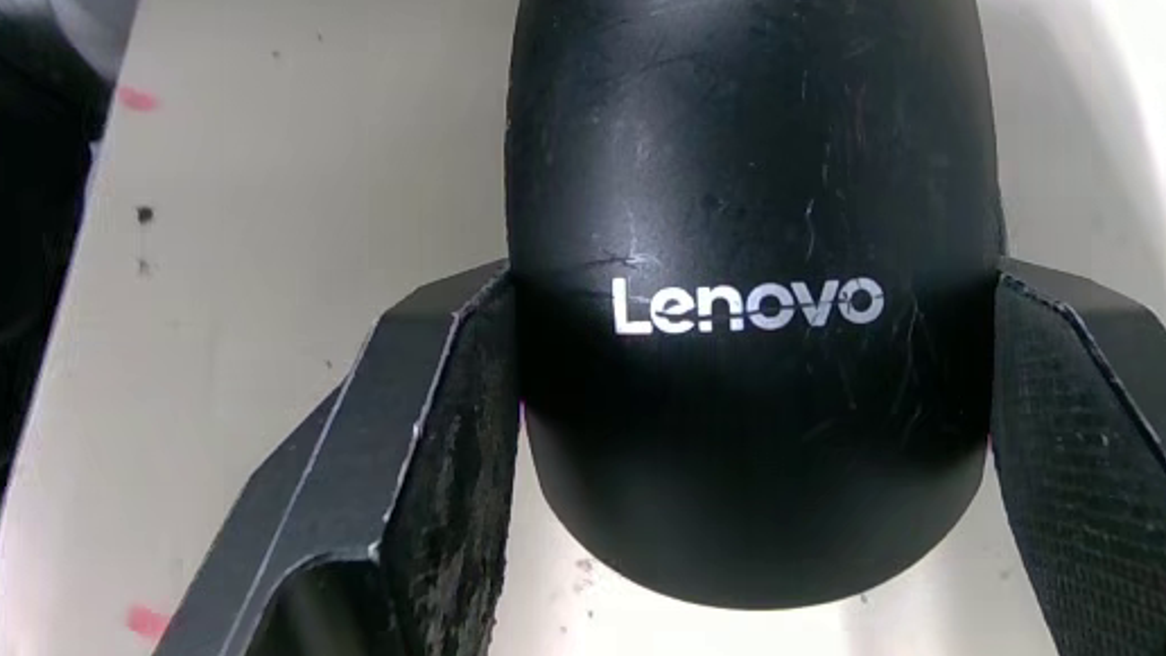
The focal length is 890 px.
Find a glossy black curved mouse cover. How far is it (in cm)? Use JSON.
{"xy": [755, 234], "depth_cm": 8.3}
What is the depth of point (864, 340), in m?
0.082
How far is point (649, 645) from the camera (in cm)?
12.4
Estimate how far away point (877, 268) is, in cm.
8.3
